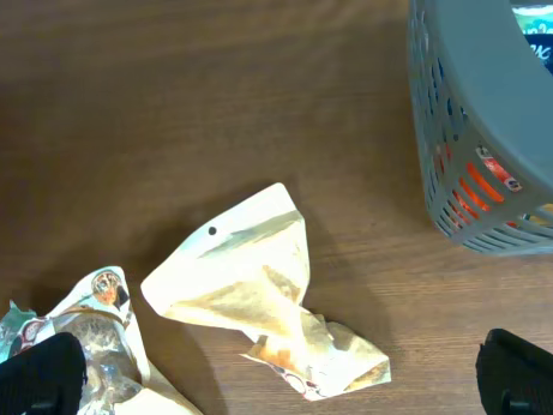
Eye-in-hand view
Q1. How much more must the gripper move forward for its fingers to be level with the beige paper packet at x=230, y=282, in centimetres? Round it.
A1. 20

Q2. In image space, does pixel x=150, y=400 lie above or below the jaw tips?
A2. below

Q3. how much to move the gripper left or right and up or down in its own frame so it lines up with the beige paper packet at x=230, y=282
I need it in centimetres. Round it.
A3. left: 5, down: 13

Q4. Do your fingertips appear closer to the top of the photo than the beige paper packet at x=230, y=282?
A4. no

